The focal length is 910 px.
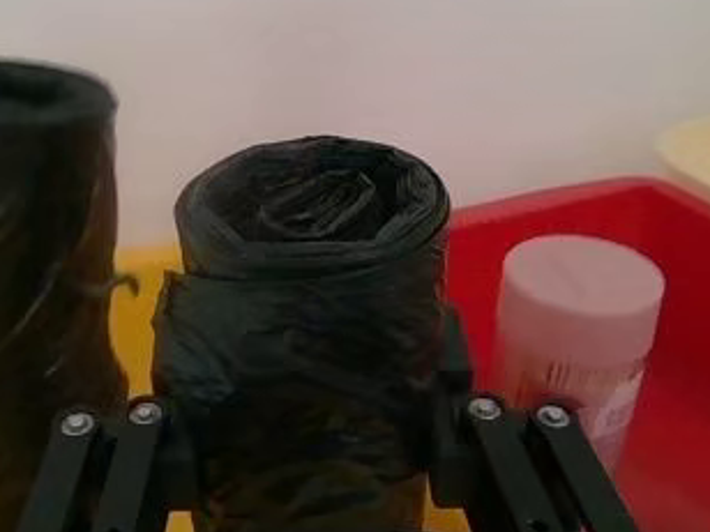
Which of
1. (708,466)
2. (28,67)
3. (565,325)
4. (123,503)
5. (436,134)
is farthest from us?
(436,134)

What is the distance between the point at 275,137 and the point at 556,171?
176 mm

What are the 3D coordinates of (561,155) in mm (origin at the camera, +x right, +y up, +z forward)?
(111, 60, 502)

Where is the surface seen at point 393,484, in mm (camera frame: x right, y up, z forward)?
(6, -37, 155)

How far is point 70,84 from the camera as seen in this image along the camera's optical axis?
20.9 centimetres

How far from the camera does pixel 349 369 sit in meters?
0.146

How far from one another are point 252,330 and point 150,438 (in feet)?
0.080

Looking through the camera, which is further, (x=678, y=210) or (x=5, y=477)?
(x=678, y=210)

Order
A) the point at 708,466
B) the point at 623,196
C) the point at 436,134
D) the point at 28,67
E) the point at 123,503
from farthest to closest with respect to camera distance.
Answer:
1. the point at 436,134
2. the point at 623,196
3. the point at 708,466
4. the point at 28,67
5. the point at 123,503

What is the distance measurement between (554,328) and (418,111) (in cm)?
18.7

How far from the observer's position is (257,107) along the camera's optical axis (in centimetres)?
39.6

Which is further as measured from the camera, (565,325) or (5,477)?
(565,325)

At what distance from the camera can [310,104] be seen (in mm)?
409

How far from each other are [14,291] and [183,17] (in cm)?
19.4

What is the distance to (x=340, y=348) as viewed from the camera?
145 mm

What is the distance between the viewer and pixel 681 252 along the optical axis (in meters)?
0.383

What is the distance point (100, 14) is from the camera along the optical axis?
1.133ft

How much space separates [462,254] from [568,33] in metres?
0.173

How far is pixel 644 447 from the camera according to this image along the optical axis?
13.70 inches

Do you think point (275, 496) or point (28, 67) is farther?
point (28, 67)

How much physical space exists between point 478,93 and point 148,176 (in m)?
0.171

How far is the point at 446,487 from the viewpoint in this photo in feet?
0.498

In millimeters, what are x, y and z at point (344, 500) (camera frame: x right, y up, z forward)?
(-2, -39, 153)
